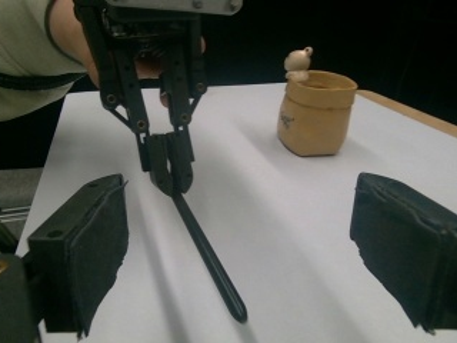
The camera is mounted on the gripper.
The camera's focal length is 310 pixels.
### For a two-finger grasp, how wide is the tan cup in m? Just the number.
0.070

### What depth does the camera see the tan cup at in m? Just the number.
0.306

